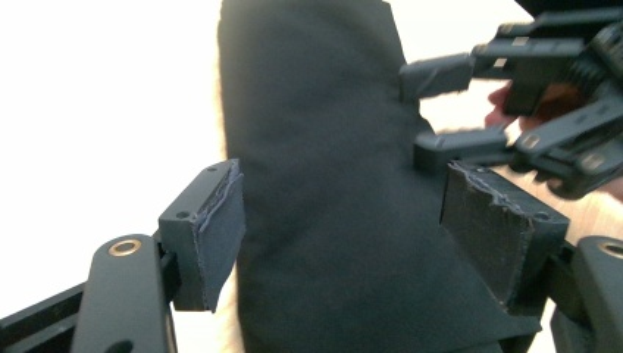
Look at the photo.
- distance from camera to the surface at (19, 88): 171 mm
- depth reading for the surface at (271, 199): 171 mm
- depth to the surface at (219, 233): 83 mm
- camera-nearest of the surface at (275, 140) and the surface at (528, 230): The surface at (528, 230)
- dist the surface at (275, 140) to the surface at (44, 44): 149 mm
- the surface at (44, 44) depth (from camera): 186 mm
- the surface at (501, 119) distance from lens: 194 mm
